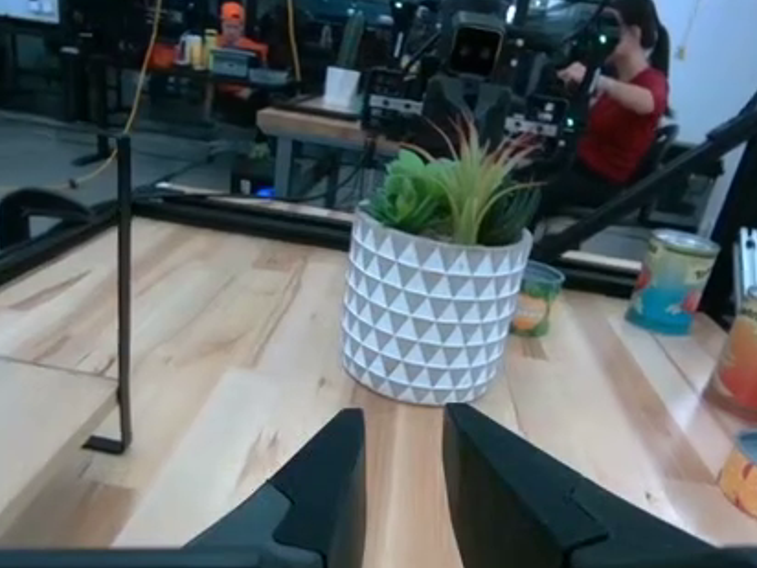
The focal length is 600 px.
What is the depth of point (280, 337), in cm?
51.2
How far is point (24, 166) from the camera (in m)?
3.604
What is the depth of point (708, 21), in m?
3.323
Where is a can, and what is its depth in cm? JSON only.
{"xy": [682, 254], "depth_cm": 60.8}
